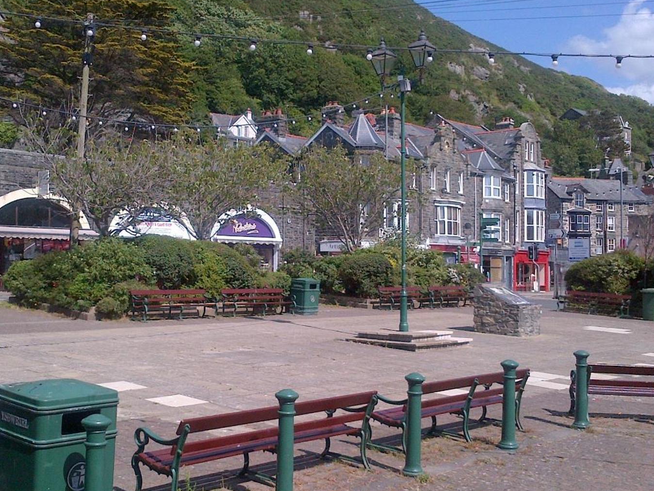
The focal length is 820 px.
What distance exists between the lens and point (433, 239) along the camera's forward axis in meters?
53.1

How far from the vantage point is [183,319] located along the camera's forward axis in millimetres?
23665

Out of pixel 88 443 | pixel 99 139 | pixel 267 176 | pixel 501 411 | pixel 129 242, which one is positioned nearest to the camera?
pixel 88 443

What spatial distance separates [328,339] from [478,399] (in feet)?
33.3

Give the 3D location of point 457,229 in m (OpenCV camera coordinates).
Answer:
(8.85, -1.05, 56.17)

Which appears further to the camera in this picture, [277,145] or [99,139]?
[277,145]

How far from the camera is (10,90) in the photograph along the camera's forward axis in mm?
40656

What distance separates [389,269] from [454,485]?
2354 cm

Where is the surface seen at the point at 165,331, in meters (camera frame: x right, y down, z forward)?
(-4.02, 2.14, 20.06)

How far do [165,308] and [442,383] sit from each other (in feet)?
52.5

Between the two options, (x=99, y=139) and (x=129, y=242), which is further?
(x=99, y=139)

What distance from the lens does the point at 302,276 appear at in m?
29.7

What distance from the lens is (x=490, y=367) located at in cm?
1541

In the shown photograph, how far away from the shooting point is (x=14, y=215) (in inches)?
1338

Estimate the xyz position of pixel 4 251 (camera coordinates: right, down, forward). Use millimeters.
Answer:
(-14673, 264, 36365)

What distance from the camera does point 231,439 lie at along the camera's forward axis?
22.0ft

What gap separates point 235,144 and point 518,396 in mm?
26517

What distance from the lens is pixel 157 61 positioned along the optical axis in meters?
42.4

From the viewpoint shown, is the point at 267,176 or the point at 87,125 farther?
the point at 87,125

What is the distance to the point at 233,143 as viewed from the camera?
36.6 meters

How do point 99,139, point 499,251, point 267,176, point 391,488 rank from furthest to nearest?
point 499,251 > point 99,139 > point 267,176 > point 391,488

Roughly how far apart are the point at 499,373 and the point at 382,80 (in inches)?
465

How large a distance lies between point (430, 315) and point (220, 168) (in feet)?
29.1
